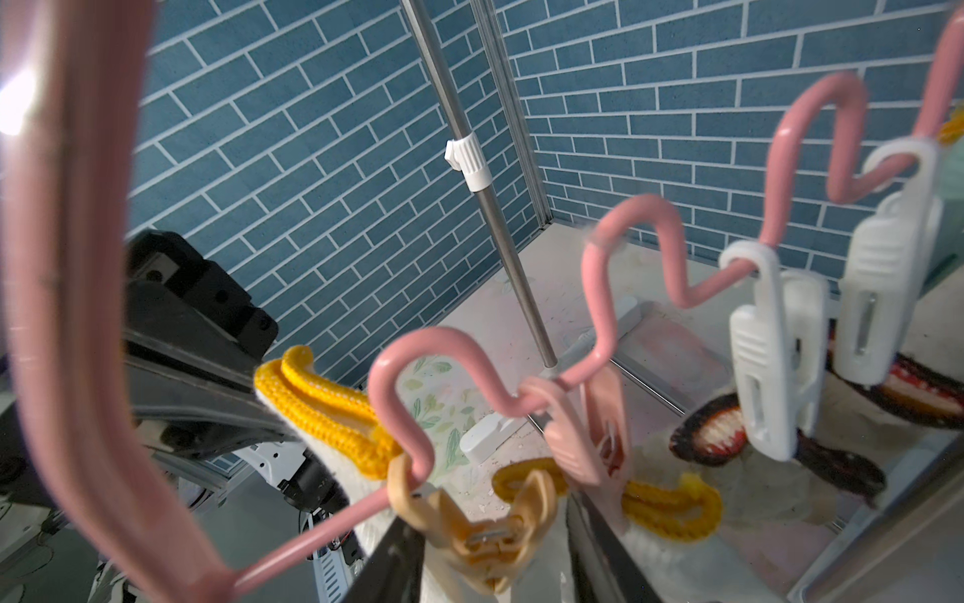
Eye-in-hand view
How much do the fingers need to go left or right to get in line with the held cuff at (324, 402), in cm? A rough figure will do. 5 centimetres to the left
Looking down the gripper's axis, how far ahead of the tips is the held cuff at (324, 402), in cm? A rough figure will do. Around 2 centimetres
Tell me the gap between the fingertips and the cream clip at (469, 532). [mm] Around 14 millimetres
